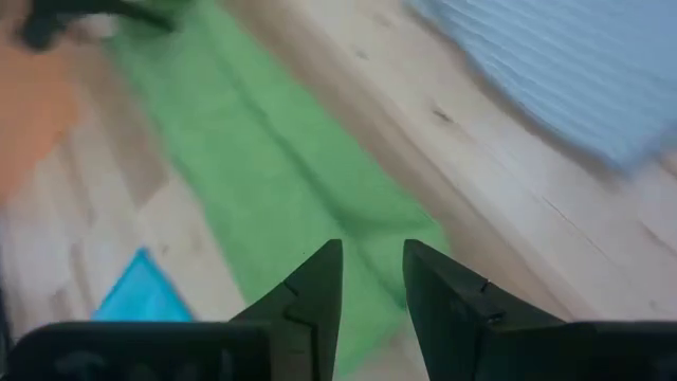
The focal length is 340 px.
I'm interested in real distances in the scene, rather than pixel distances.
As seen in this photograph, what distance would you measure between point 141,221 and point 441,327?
0.943 ft

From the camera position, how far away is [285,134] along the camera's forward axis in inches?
9.64

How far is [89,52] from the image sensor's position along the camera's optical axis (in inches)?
14.94

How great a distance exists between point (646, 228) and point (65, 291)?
42.9 centimetres

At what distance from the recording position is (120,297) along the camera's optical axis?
10.83 inches

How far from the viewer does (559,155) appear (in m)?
0.177

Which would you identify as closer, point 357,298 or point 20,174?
point 357,298

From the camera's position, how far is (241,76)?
275mm

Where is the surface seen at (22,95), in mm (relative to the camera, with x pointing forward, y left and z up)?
(318, 297, 90)

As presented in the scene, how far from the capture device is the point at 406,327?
0.188 meters

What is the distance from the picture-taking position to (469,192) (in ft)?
0.625

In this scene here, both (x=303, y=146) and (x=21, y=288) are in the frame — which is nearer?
(x=303, y=146)

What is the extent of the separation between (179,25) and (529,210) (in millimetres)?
333

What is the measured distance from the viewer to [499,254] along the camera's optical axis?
0.584 ft

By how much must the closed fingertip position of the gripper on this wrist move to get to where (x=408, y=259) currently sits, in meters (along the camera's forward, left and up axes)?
(-0.012, -0.009, -0.001)

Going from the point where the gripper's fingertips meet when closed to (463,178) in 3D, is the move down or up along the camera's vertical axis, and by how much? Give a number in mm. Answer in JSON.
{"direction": "up", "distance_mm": 26}

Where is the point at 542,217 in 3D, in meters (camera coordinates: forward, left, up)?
(0.174, -0.104, -0.013)

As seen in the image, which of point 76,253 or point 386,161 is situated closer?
point 386,161

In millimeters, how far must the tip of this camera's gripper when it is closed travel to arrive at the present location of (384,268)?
92

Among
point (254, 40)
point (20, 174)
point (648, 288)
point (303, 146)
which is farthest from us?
point (20, 174)

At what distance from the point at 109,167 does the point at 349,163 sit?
24.8cm

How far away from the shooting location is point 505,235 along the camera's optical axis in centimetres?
17.9

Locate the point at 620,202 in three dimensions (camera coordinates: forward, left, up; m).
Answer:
(0.162, -0.135, -0.005)

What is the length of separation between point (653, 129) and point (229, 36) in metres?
0.296

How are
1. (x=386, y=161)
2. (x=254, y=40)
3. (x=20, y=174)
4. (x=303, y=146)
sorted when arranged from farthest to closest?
(x=20, y=174)
(x=254, y=40)
(x=303, y=146)
(x=386, y=161)

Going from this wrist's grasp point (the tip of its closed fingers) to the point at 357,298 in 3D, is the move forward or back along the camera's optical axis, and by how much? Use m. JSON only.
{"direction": "forward", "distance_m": 0.091}

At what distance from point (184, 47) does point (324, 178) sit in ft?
0.661
